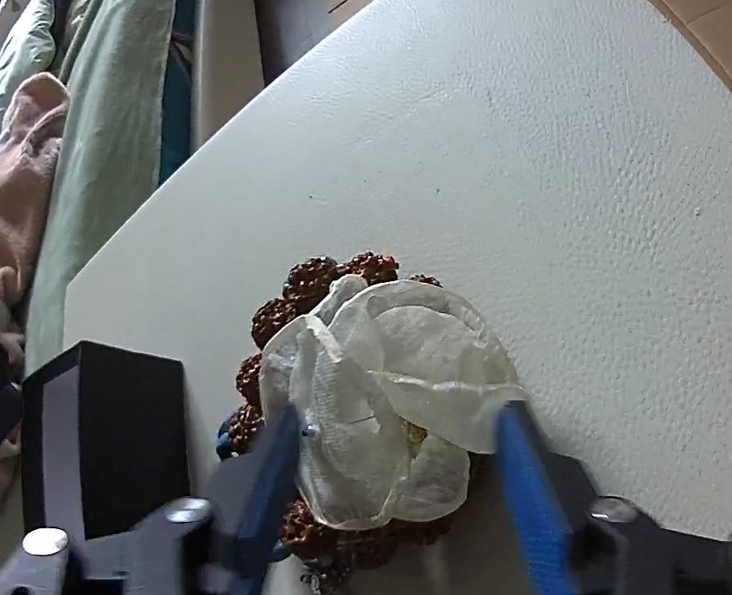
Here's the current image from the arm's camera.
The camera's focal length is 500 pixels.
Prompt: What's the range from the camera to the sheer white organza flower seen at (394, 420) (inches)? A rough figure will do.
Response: 4in.

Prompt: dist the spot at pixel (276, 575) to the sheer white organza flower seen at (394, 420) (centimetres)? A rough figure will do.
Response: 12cm.

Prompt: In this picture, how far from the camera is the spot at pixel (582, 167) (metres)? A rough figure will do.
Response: 0.14m.

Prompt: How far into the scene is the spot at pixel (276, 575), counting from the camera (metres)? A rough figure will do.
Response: 0.18m.

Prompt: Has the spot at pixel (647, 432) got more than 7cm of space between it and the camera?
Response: Yes.

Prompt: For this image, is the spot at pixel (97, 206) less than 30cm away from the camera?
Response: No.

